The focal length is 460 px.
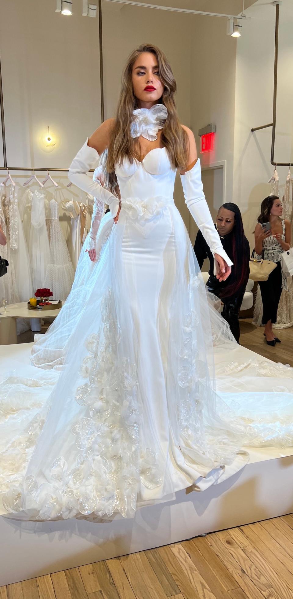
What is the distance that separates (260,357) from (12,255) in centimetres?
323

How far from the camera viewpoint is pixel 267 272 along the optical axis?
467 cm

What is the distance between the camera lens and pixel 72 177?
6.30 feet

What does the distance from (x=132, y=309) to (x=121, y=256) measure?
0.70ft

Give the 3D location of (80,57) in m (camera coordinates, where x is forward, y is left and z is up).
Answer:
(5.69, 0.83, 3.01)

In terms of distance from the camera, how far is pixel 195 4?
6.05m

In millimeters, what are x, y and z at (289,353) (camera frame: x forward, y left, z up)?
(4406, -1376, -517)

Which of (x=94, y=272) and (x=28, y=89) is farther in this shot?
(x=28, y=89)

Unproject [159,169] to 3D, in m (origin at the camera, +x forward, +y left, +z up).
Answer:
(1.77, -0.05, 0.50)

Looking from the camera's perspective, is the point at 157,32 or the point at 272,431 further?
the point at 157,32

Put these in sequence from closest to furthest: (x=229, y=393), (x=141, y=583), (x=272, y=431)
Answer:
1. (x=141, y=583)
2. (x=272, y=431)
3. (x=229, y=393)

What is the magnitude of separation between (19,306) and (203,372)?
3312 mm

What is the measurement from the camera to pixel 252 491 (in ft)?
6.45

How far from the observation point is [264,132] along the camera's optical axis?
221 inches

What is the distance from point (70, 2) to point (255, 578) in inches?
174

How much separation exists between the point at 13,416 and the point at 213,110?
16.3 feet

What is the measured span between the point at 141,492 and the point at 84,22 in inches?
227

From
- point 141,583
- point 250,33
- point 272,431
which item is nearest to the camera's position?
point 141,583

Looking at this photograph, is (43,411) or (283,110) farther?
(283,110)

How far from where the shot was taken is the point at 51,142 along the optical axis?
5.68 metres

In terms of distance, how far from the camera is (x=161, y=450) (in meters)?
1.78

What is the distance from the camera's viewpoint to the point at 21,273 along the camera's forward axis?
17.2 feet

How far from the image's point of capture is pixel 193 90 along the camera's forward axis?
6.41 m
